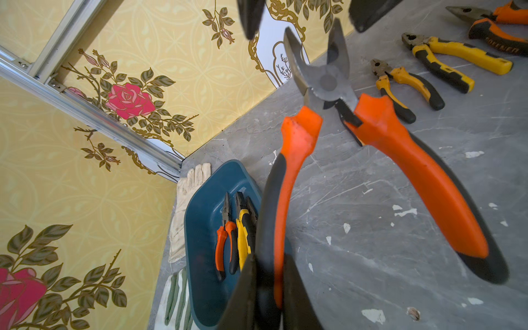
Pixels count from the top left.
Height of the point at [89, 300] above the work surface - 9.4 cm
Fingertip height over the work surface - 18.9 cm
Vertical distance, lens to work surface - 27.6 cm
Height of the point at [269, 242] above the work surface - 20.9 cm
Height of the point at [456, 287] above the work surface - 0.0 cm
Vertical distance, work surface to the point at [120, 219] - 9.9 cm
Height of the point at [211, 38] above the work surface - 19.9 cm
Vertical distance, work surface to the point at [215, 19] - 22.0 cm
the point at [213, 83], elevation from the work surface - 11.7 cm
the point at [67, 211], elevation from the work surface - 20.6 cm
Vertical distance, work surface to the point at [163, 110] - 15.7 cm
